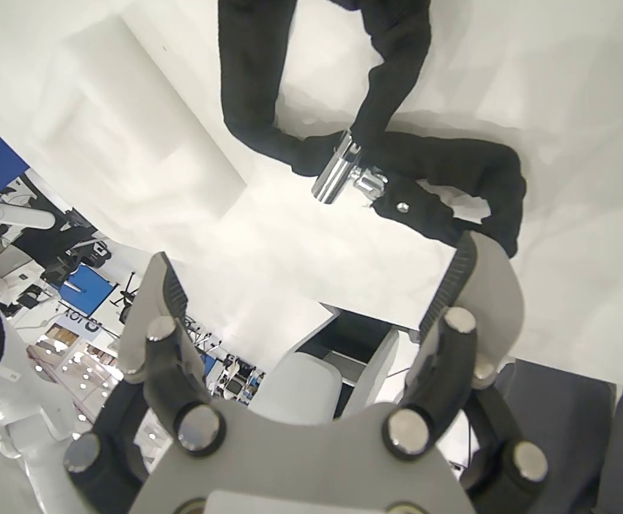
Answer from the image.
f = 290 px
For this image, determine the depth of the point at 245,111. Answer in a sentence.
It's 16.8 centimeters away.
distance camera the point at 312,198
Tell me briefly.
Around 23.7 centimeters.
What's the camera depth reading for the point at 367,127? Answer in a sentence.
It's about 14.1 centimeters away.
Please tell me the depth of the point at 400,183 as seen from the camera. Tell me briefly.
16.7 centimeters.
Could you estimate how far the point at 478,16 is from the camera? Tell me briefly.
Depth: 10.5 centimeters.
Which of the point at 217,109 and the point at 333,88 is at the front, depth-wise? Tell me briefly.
Closer: the point at 333,88
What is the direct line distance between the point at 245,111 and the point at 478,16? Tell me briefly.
Around 12.6 centimeters.
